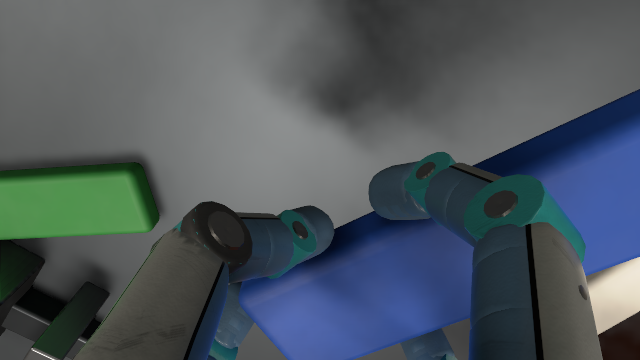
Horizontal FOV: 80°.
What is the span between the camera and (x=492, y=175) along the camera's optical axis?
7.7 cm

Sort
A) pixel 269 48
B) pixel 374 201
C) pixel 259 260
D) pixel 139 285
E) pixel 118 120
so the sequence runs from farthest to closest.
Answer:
pixel 118 120, pixel 269 48, pixel 374 201, pixel 259 260, pixel 139 285

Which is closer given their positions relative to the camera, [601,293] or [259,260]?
[259,260]

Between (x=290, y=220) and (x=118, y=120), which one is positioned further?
(x=118, y=120)

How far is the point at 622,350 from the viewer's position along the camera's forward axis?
29.7cm

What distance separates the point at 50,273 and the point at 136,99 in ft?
0.539

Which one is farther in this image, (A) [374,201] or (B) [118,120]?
(B) [118,120]

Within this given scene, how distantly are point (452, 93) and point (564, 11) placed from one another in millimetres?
63

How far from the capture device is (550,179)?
0.323 ft

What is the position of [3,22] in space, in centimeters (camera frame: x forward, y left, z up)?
(20.2, 16.7, 8.3)

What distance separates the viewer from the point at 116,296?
0.963 feet

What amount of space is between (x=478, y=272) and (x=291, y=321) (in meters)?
0.078

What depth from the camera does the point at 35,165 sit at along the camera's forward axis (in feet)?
0.795

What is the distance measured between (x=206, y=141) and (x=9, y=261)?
166 millimetres

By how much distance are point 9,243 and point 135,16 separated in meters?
0.191

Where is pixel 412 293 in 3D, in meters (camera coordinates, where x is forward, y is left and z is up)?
(0.117, -0.028, -0.035)

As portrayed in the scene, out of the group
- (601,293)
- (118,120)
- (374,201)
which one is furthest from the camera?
(601,293)

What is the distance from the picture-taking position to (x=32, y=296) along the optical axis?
0.287 m

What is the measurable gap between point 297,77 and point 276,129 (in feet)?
0.108

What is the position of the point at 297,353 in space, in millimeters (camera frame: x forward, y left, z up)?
(131, 8, -59)

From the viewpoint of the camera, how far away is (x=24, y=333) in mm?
288

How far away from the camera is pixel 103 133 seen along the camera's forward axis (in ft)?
0.754

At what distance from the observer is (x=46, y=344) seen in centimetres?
24.0
